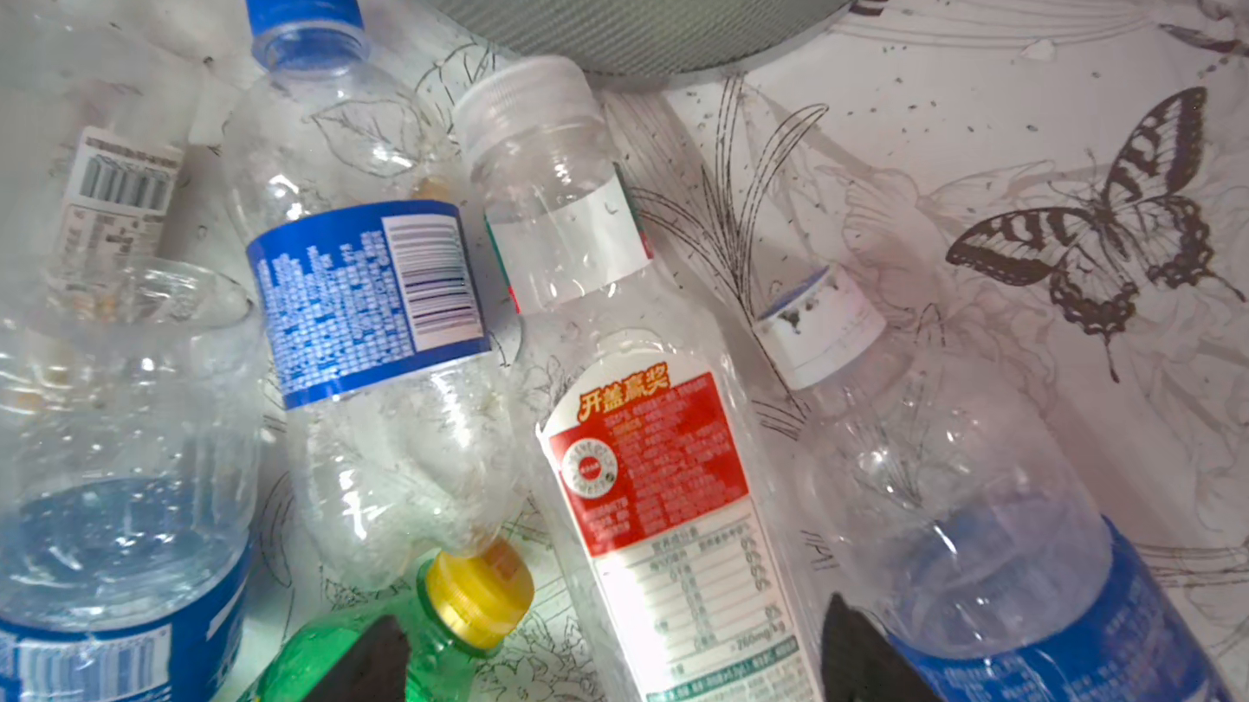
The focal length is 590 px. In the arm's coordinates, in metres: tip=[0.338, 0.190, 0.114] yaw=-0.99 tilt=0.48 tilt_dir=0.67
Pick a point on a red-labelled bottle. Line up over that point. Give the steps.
Red-labelled bottle: pixel (651, 496)
Spot straight below the gripper: (624, 556)
Offset right in the image ≈ 0.006 m
Offset up in the image ≈ 0.013 m
Image right, in the arm's axes = (cos(yaw), sin(yaw)) = (cos(-0.99), sin(-0.99)) = (0.549, -0.836)
Image up, in the arm's axes = (-sin(yaw), cos(yaw)) = (0.836, 0.549)
Move = offset right × image right + offset up × image up = 0.006 × (0.549, -0.836) + 0.013 × (0.836, 0.549) = (0.014, 0.002) m
Target = tip + move = (0.338, 0.190) + (0.014, 0.002) = (0.352, 0.192) m
Length of the move = √(0.014² + 0.002²) = 0.014 m
Lined up before moving (within 0.02 m)? 0.014 < 0.02, so yes
